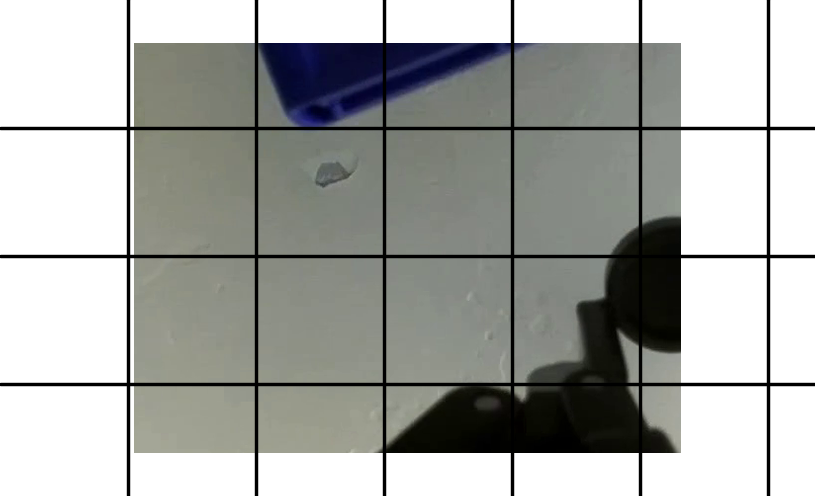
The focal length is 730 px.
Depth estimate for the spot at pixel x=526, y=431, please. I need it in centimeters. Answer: 11.9 cm.
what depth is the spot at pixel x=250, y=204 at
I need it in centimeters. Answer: 30.4 cm.
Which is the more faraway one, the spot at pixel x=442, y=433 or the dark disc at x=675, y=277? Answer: The dark disc at x=675, y=277.
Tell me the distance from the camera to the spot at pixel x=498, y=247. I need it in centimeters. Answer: 29.1 cm.
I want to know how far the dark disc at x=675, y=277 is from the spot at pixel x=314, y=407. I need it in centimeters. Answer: 17.6 cm.
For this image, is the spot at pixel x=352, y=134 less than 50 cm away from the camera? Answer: Yes.
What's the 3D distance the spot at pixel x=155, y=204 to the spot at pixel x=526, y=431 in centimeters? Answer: 22.7 cm.
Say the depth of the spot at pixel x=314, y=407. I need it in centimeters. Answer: 29.5 cm.
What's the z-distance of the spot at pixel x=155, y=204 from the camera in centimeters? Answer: 30.8 cm.
